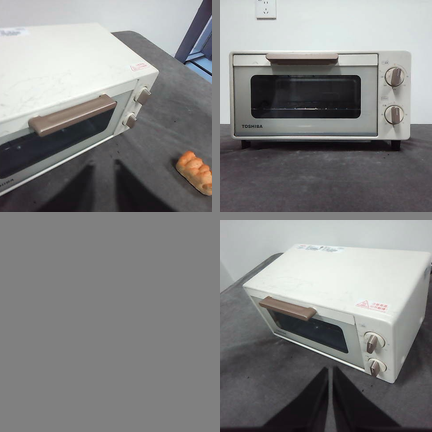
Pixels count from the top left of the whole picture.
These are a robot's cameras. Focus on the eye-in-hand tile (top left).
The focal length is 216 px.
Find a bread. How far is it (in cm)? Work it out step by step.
Location: (200, 173)
Endpoints: (191, 184), (207, 165)
Size in pixels = √((207 - 191)² + (184 - 165)²) = 25 px
Real size ≈ 5.7 cm
Distance = focal length × real size / size in pixels = 216 × 5.7 / 25 = 49.2 cm
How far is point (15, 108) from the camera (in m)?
0.265
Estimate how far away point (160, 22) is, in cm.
136.0
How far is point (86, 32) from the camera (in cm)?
47.8
